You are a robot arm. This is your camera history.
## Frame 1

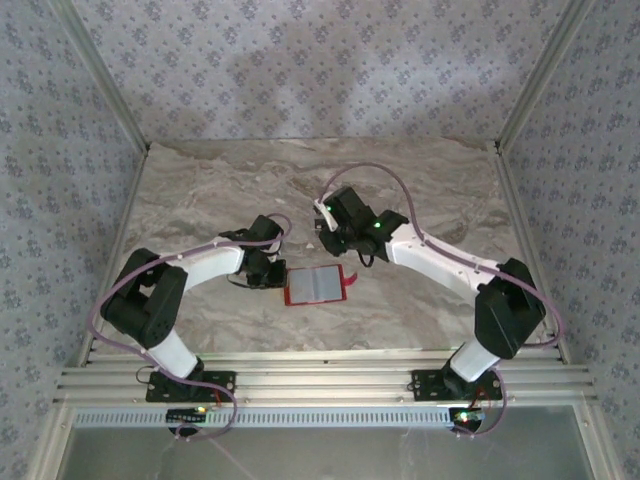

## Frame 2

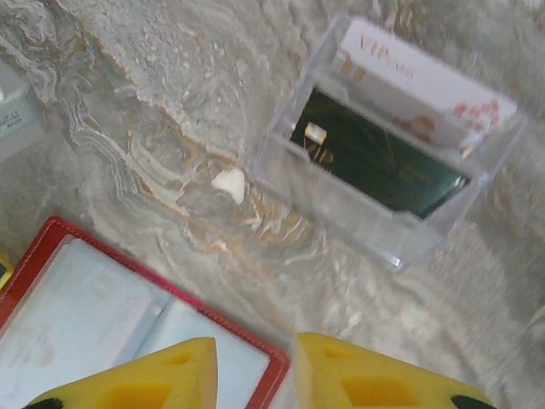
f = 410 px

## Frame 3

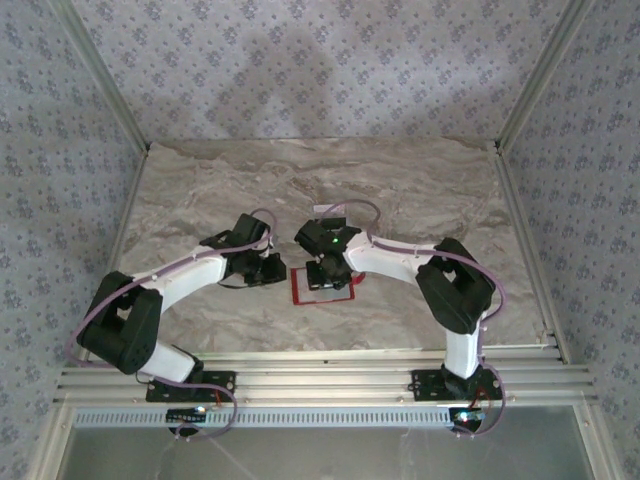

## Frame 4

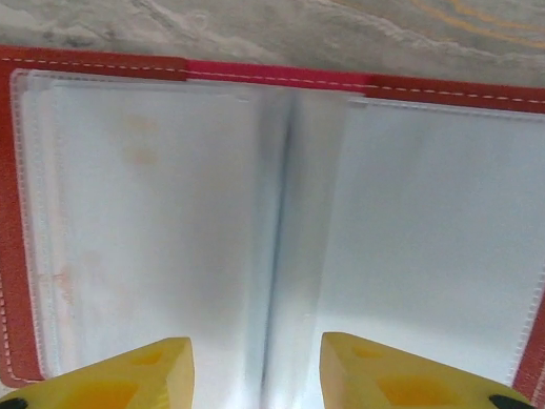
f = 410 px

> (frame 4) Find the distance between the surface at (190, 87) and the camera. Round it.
0.10 meters or so.
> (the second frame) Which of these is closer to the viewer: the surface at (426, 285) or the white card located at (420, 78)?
the white card located at (420, 78)
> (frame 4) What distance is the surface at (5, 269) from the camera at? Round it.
0.12 meters, roughly.
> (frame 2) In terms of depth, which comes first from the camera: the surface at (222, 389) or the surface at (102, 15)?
I'd say the surface at (222, 389).
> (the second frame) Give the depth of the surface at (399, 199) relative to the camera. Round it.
Somewhere near 0.23 meters.
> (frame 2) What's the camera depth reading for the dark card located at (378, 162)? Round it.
About 0.21 meters from the camera.
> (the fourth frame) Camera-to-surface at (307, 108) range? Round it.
0.10 meters or so.
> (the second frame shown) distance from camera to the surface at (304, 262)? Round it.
I'd say 0.24 meters.
